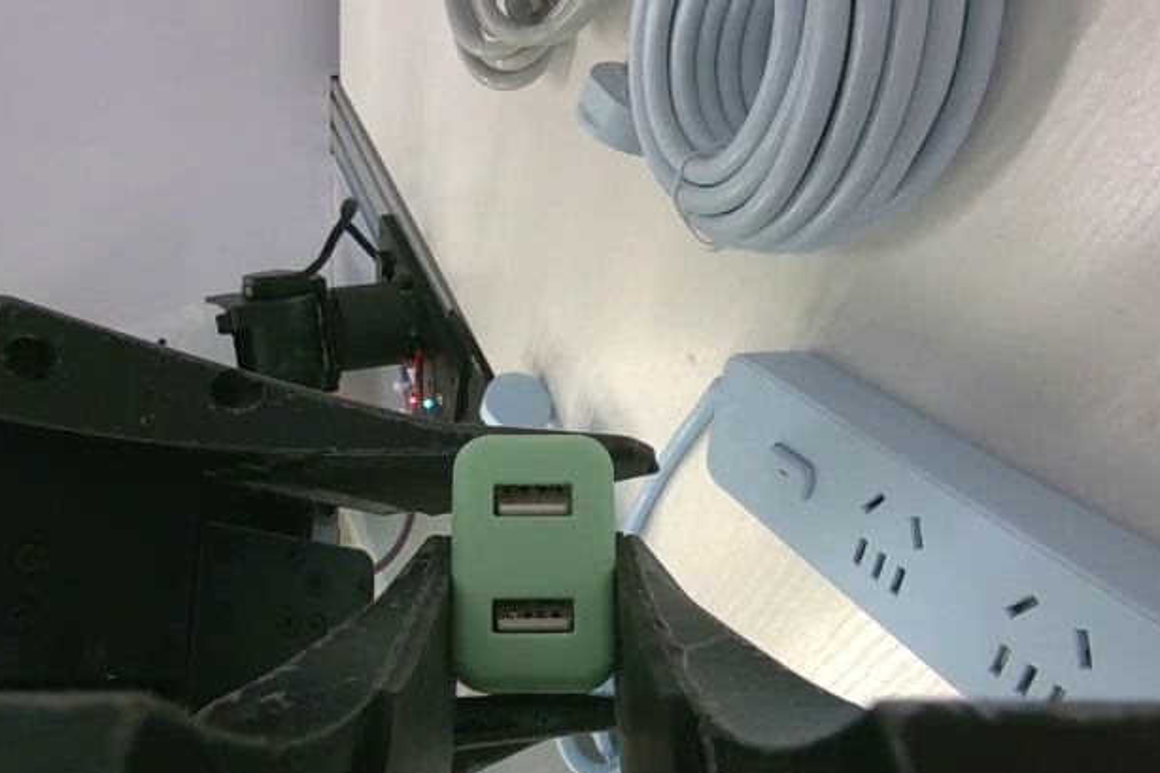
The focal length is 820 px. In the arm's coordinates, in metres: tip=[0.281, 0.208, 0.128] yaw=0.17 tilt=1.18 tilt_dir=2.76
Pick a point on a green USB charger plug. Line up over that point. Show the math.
Green USB charger plug: pixel (533, 480)
Spot straight below the gripper: (917, 460)
Offset right in the image ≈ 0.011 m (measured parallel to the ground, though from here the point appears left of the landing spot)
Offset up in the image ≈ 0.018 m (measured parallel to the ground, though from here the point appears below the landing spot)
Image right, in the arm's axes = (cos(yaw), sin(yaw)) = (cos(0.17), sin(0.17)) = (0.986, 0.169)
Image up, in the arm's axes = (-sin(yaw), cos(yaw)) = (-0.169, 0.986)
Move = offset right * image right + offset up * image up = 0.011 * (0.986, 0.169) + 0.018 * (-0.169, 0.986) = (0.008, 0.020) m
Goal = tip + move = (0.281, 0.208) + (0.008, 0.020) = (0.289, 0.228) m
Distance to move = sqrt(0.008^2 + 0.020^2) = 0.022 m
Already lined up (within 0.02 m)? 0.022 >= 0.02, so no
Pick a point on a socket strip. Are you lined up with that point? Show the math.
Socket strip: pixel (1034, 600)
Spot straight below the gripper: (917, 460)
Offset right in the image ≈ 0.036 m
Offset up in the image ≈ -0.017 m
Image right, in the arm's axes = (cos(yaw), sin(yaw)) = (cos(0.17), sin(0.17)) = (0.986, 0.169)
Image up, in the arm's axes = (-sin(yaw), cos(yaw)) = (-0.169, 0.986)
Move = offset right * image right + offset up * image up = 0.036 * (0.986, 0.169) + (-0.017) * (-0.169, 0.986) = (0.038, -0.011) m
Goal = tip + move = (0.281, 0.208) + (0.038, -0.011) = (0.319, 0.197) m
Distance to move = sqrt(0.038^2 + (-0.011)^2) = 0.040 m
Lined up (within 0.02 m)? 0.040 >= 0.02, so no
